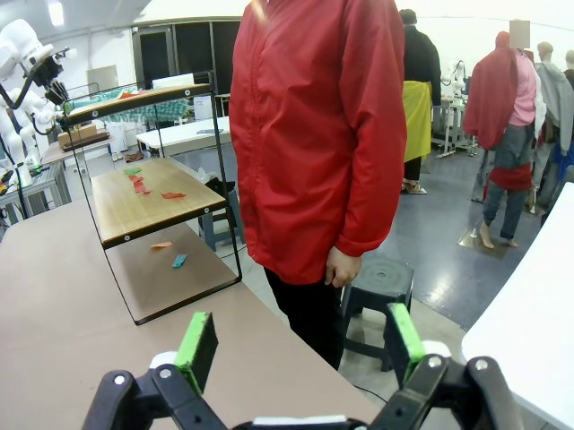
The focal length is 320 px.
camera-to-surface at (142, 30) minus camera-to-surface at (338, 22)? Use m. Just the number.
4.90

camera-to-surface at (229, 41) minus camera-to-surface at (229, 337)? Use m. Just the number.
6.28

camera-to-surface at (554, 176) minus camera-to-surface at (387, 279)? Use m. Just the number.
0.92

